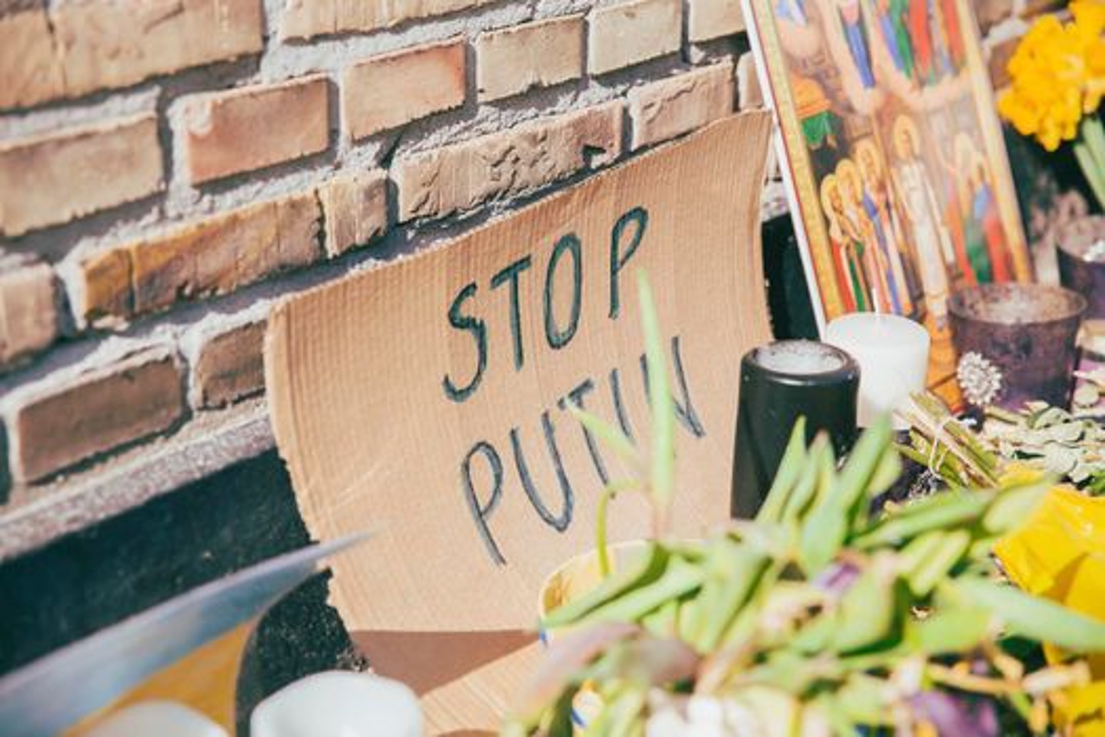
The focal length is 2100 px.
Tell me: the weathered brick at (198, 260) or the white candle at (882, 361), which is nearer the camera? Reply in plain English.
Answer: Pretty sure it's the weathered brick.
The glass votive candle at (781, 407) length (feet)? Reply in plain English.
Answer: About 0.4 feet, I think.
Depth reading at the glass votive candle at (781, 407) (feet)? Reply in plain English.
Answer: Approximately 4.3 feet.
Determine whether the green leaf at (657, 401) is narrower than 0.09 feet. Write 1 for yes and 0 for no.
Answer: 1
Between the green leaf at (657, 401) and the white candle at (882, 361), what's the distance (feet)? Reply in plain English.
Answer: Somewhere around 1.2 feet.
